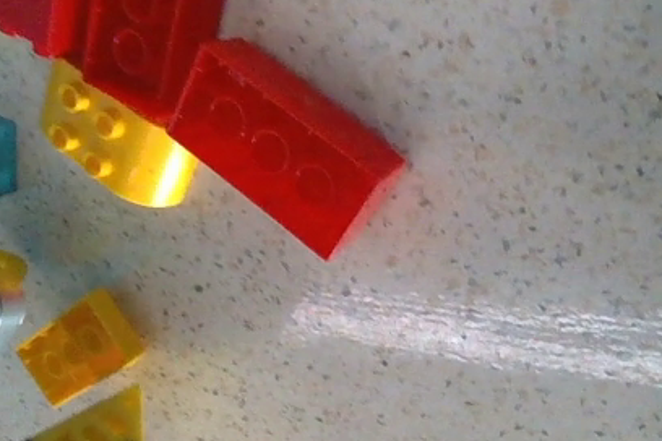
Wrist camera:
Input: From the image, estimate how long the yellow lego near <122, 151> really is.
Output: roughly 58 mm
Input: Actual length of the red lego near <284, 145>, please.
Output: roughly 64 mm
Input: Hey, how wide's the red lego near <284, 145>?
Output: roughly 36 mm
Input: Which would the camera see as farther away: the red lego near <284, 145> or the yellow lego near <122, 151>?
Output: the yellow lego
